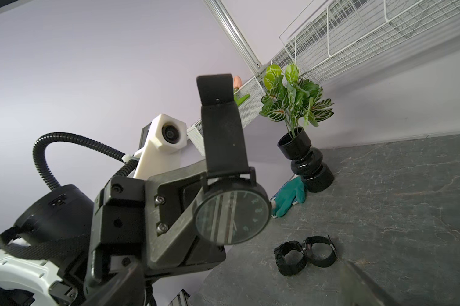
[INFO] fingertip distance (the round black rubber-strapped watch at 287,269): 41.4 cm
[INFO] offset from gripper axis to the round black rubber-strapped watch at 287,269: right by 10.5 cm, down by 31.9 cm
